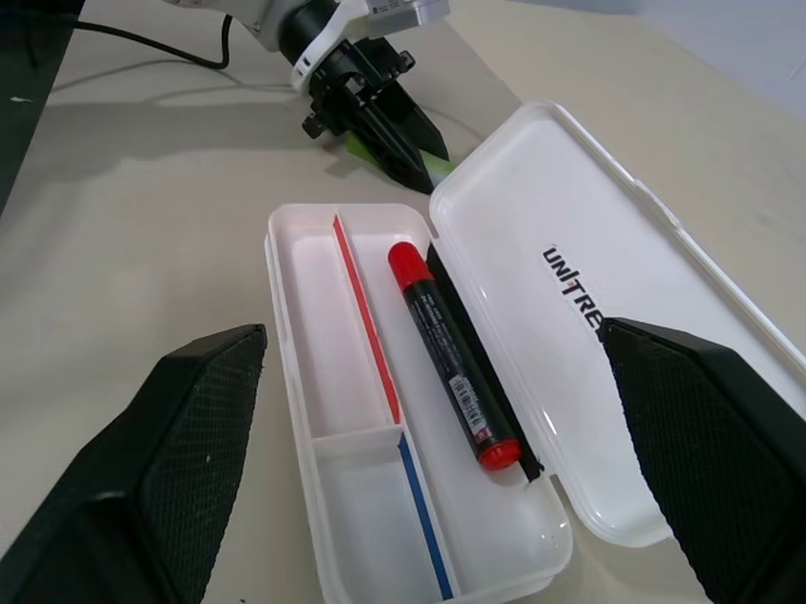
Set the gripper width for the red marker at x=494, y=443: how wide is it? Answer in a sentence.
I'd say 1.5 cm.
